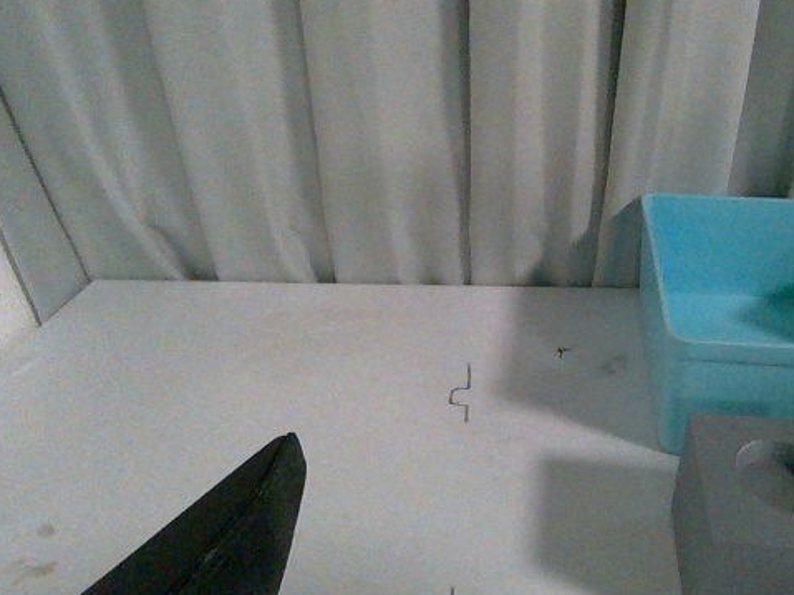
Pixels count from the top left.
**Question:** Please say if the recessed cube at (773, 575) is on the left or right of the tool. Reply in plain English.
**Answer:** Measured against the claw, the recessed cube at (773, 575) lies right.

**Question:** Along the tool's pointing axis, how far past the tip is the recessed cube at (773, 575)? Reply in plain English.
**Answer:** Looking down the gripper's axis, the fingertips are behind the recessed cube at (773, 575) by 12.8 centimetres.

